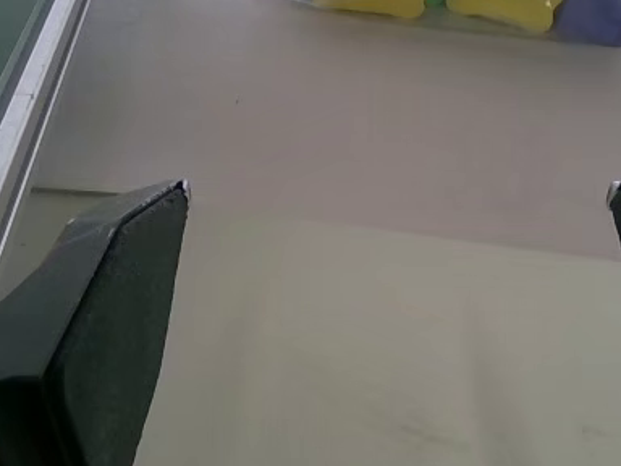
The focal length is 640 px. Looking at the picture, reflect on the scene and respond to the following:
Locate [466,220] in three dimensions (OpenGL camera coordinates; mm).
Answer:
(64, 5, -259)

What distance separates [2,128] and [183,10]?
0.221 meters

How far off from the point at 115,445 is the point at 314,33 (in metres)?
0.309

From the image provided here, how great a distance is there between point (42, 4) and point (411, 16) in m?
0.237

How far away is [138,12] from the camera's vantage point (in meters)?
0.340

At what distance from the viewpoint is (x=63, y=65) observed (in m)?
0.192

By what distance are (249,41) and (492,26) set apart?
0.492ft

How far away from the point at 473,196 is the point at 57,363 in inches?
9.04

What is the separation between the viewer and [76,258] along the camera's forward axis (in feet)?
0.243

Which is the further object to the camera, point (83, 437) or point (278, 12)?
point (278, 12)

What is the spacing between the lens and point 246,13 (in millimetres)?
357

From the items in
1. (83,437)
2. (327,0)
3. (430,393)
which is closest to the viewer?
(83,437)

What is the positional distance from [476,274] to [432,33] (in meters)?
0.190

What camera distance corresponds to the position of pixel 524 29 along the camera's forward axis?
1.225 feet

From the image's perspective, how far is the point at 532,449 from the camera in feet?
0.625

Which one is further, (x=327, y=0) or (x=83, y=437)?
(x=327, y=0)

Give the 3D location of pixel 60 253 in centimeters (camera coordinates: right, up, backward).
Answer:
(-2.9, -0.2, -7.5)

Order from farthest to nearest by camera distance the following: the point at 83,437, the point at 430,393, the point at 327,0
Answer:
1. the point at 327,0
2. the point at 430,393
3. the point at 83,437

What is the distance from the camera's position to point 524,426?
0.196 m

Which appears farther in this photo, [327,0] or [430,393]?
[327,0]

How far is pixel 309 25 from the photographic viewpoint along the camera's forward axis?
1.175 feet

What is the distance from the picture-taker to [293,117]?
0.293 meters

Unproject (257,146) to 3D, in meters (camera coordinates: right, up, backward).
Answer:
(-0.022, 0.037, -0.274)
